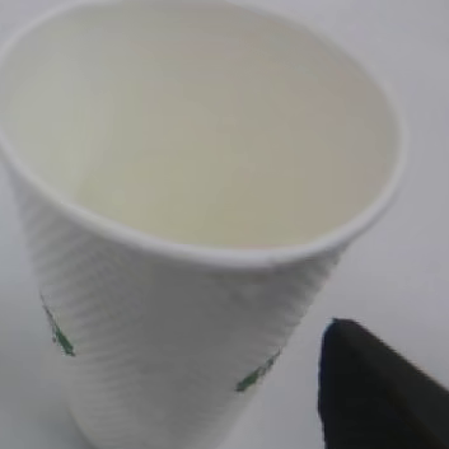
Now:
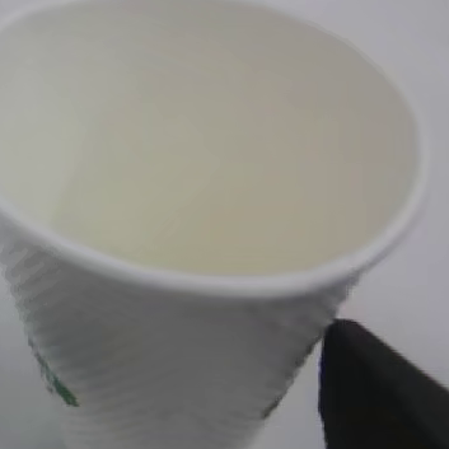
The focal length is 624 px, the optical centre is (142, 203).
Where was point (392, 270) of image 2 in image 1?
[383, 258]
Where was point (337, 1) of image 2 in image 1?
[351, 4]
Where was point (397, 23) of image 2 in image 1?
[408, 26]
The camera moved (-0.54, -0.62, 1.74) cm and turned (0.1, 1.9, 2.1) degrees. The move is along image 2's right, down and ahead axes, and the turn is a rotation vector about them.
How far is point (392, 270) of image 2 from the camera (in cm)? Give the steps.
Match in image 1: (383, 258)
Lens distortion: small
Corrected for the turn = (383, 258) rotated by (-0.1, -1.9, -2.1) degrees = (361, 250)
Shift in x = 361 − 392 = -31 px
Pixels from centre = 361 − 142 = 219 px
Depth = (focal length × move right − pixels from centre × move ahead) ÷ shift = (624 × (-0.54) − 219 × 1.74) ÷ (-31) = (-336.96 − 381.06) ÷ (-31) = -718.02 ÷ (-31) = 23.2 cm
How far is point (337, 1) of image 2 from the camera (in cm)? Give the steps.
Match in image 1: (351, 4)
Lens distortion: small
Corrected for the turn = (351, 4) rotated by (-0.1, -1.9, -2.1) degrees = (321, 0)
Shift in x = 321 − 337 = -16 px
Pixels from centre = 321 − 142 = 179 px
Depth = (focal length × move right − pixels from centre × move ahead) ÷ shift = (624 × (-0.54) − 179 × 1.74) ÷ (-16) = (-336.96 − 311.46) ÷ (-16) = -648.42 ÷ (-16) = 40.5 cm
